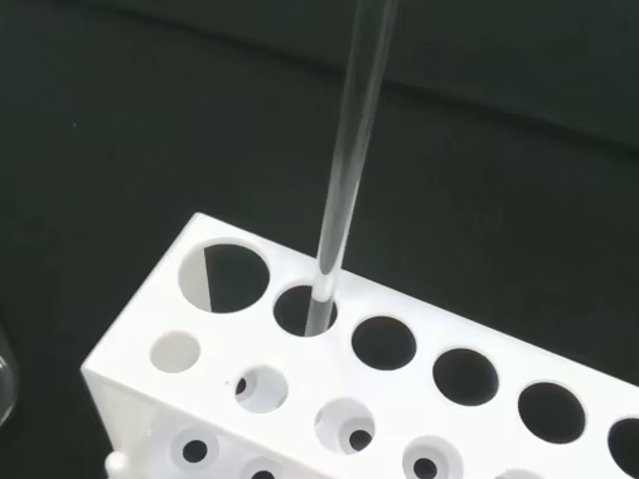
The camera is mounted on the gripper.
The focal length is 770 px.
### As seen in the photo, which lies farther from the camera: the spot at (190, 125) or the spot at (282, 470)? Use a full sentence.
Looking at the spot at (190, 125) and the spot at (282, 470), the one further back is the spot at (190, 125).

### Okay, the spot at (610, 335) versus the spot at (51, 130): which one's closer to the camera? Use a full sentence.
Of the spot at (610, 335) and the spot at (51, 130), the one in front from the camera's view is the spot at (610, 335).

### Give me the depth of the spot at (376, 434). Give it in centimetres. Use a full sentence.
Relative to the camera, the spot at (376, 434) sits at a depth of 24.3 cm.

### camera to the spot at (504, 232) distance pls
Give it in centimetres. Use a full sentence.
The z-distance from the camera to the spot at (504, 232) is 40.0 cm.

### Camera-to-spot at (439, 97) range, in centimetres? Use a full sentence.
In camera coordinates, the spot at (439, 97) has a depth of 46.1 cm.

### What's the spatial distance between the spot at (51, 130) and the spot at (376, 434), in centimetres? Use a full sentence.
From the spot at (51, 130) to the spot at (376, 434) it is 27.4 cm.

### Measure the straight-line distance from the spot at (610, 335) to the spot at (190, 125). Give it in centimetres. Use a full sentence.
The vector from the spot at (610, 335) to the spot at (190, 125) has a length of 24.8 cm.

